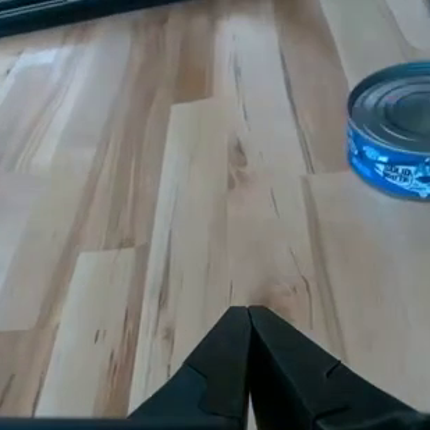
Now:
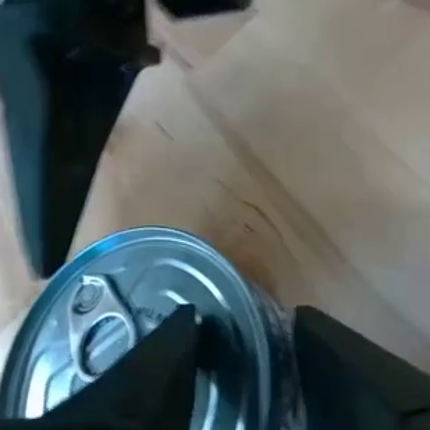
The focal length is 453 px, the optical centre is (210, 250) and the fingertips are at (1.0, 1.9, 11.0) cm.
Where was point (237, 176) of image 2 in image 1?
[304, 253]
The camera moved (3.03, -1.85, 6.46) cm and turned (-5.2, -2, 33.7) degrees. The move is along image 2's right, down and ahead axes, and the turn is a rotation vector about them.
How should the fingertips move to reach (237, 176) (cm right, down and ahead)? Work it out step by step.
Match in image 1: (304, 253)
Lens distortion: small
With the camera's turn undone = (304, 253) rotated by (5.2, 2, -33.7) degrees = (294, 156)
Disparity in x = 294 - 237 = 57 px
Pixels from centre = 294 - 210 = 84 px
Depth = (focal length × move right - pixels from centre × move ahead) / disparity = (453 × 3.03 - 84 × 6.46) / 57 = (1372.59 - 542.64) / 57 = 829.95 / 57 = 14.6 cm
Right of the camera = (x - centre x) × depth / focal length = (237 - 210) × 14.6 / 453 = 0.9 cm
Down from the camera = (y - centre y) × depth / focal length = (176 - 250) × 14.6 / 453 = -2.4 cm
From the fingertips = (right, down, depth) - fingertips = (0.9, -2.4, 14.6) - (1.0, 1.9, 11.0) = (-0.1, -4.3, 3.6) cm
If I closed now, would that point be between the fingertips? no
